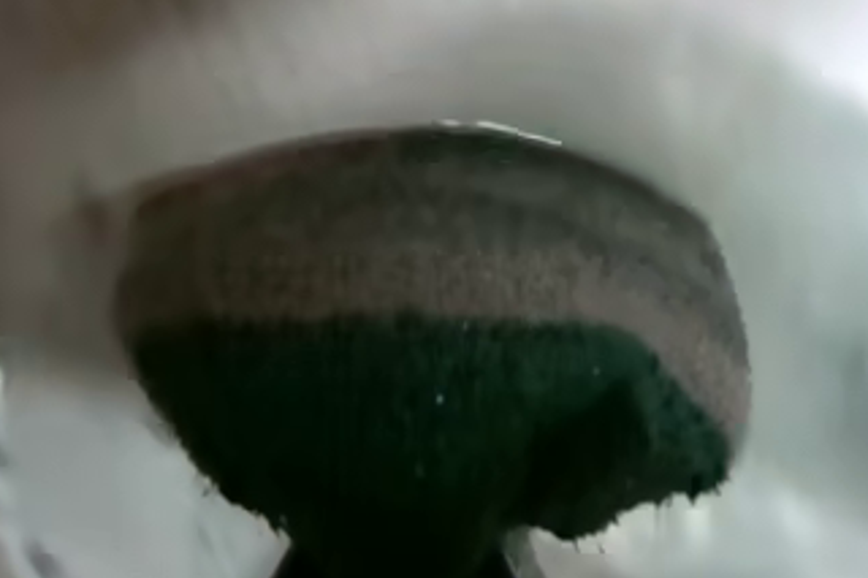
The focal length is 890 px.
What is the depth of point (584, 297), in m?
0.08
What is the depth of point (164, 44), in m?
0.07
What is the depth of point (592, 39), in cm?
7.7
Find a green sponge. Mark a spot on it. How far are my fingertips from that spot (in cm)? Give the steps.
Where the fingertips would meet: at (381, 531), depth ≈ 9.5 cm
Green sponge: at (427, 310), depth ≈ 7.4 cm
Ahead = object depth − fingertip depth = 7.4 − 9.5 = -2.1 cm
Right of the fingertips ≈ 0.4 cm
Down from the fingertips ≈ -2.6 cm
Straight-line distance = √(ahead² + right² + down²) = √((-2.1)² + 0.4² + (-2.6)²) = 3.4 cm
